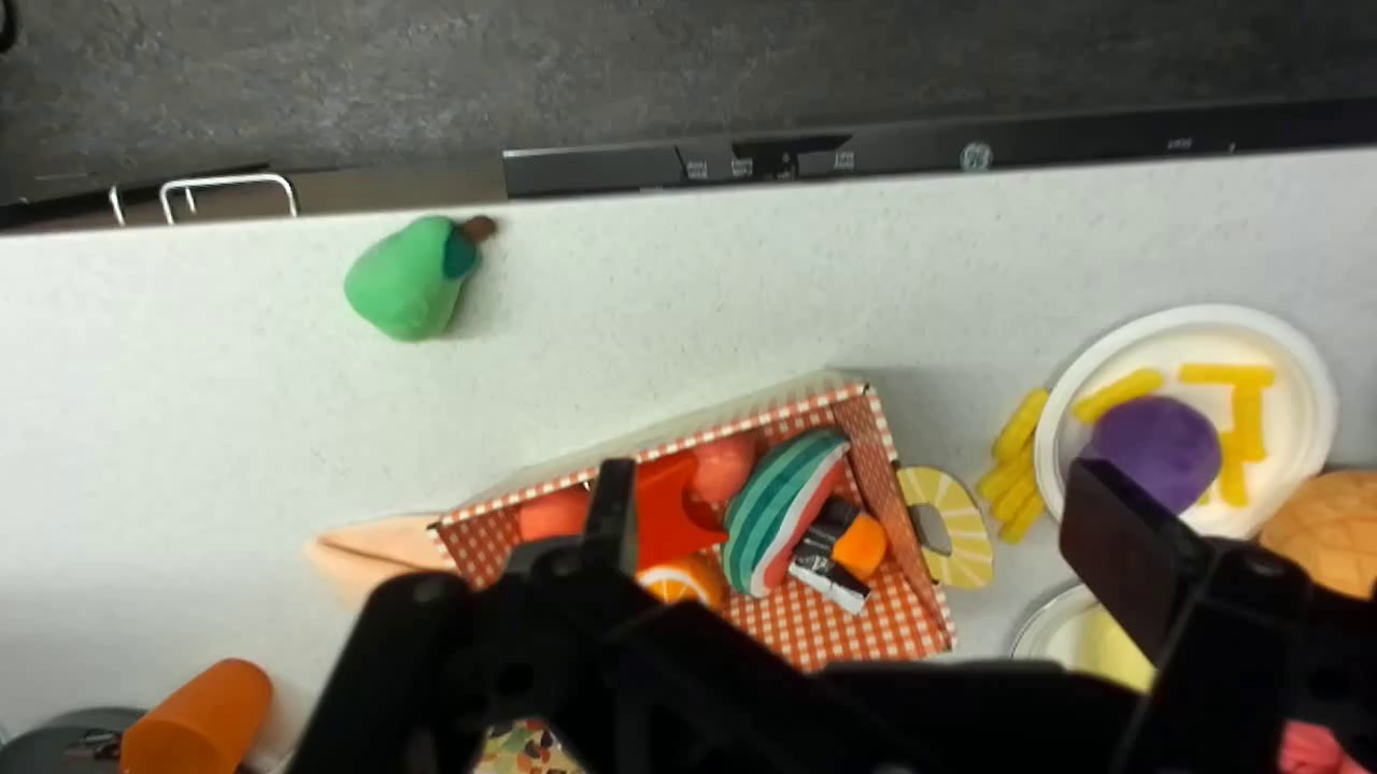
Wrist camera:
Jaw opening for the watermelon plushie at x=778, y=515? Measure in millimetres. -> 47 mm
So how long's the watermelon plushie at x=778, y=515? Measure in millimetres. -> 123 mm
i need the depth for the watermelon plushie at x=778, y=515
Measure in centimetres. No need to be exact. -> 48 cm
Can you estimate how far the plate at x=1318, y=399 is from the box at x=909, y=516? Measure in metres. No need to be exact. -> 0.27 m
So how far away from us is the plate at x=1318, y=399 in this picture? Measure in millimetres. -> 483 mm
